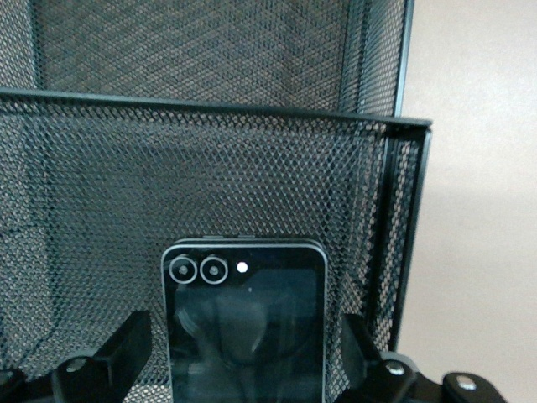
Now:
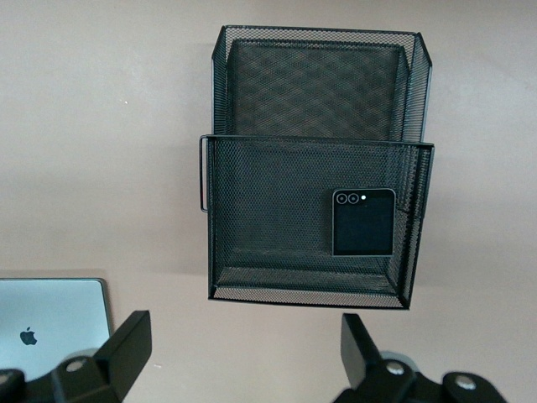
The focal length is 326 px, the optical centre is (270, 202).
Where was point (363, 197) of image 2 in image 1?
[242, 268]
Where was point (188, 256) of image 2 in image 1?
out of view
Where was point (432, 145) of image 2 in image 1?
[426, 126]
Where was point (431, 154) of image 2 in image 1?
[423, 152]
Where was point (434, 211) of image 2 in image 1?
[418, 261]
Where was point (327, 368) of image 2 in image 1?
out of view
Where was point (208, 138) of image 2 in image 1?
out of view
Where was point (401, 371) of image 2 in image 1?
on the gripper
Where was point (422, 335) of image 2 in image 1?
out of view
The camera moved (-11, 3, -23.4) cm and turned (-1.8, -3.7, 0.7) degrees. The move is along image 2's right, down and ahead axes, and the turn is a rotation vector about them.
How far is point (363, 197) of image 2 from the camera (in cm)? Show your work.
Same point in image 1: (242, 268)
Lens distortion: small
Without the rotation = (242, 268) rotated by (1.8, 3.7, -0.7) degrees = (264, 257)
Shift in x = 264 − 363 = -99 px
Pixels from centre = 264 − 270 = -6 px
Depth = (focal length × move right − pixels from centre × move ahead) / shift = (326 × (-11) − (-6) × (-23.4)) / (-99) = (-3586 − 140.4) / (-99) = -3726.4 / (-99) = 37.6 cm
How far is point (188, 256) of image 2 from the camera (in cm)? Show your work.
Same point in image 1: out of view, so can't triangulate
Estimated depth ≈ 55.4 cm
